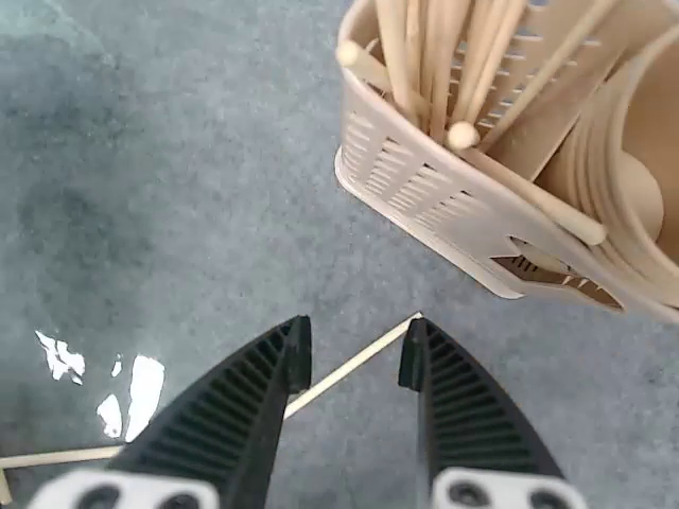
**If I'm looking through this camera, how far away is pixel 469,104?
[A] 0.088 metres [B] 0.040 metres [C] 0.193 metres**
C

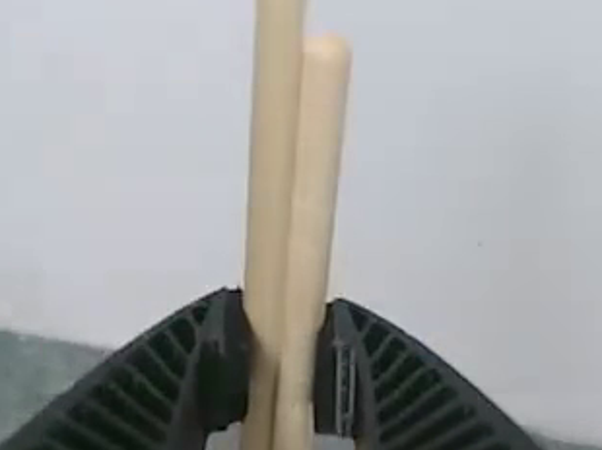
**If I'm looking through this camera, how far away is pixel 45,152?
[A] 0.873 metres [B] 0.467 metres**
B

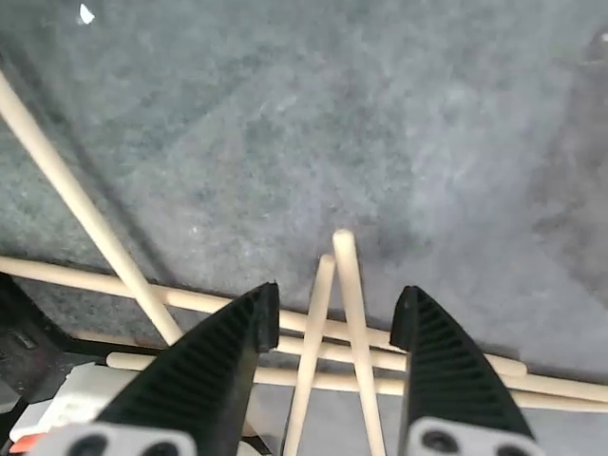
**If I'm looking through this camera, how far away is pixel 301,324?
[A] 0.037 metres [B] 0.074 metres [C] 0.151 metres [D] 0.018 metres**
C

